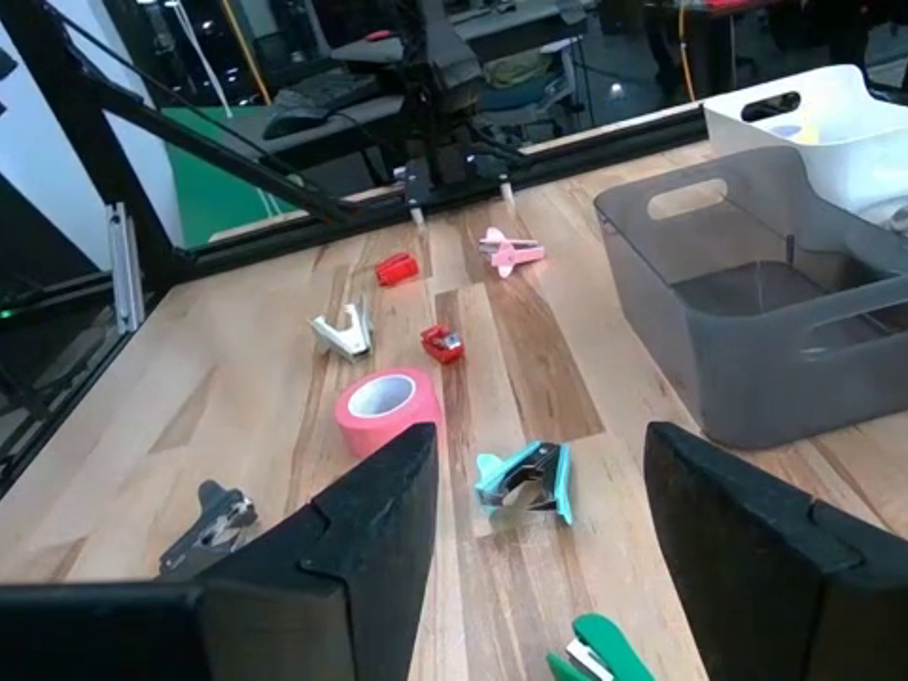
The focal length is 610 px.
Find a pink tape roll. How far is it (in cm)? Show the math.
Position in the image: (390, 403)
Edge pixels: (339, 427), (434, 388)
Size in the image = √((434 - 339)² + (427 - 388)²) = 103 px
Actual size ≈ 6.0 cm
Distance from the camera = focal length × actual size / size in the image = 610 × 6.0 / 103 = 35.5 cm
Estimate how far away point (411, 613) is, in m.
0.086
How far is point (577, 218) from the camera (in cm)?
61.2
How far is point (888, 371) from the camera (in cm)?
27.7
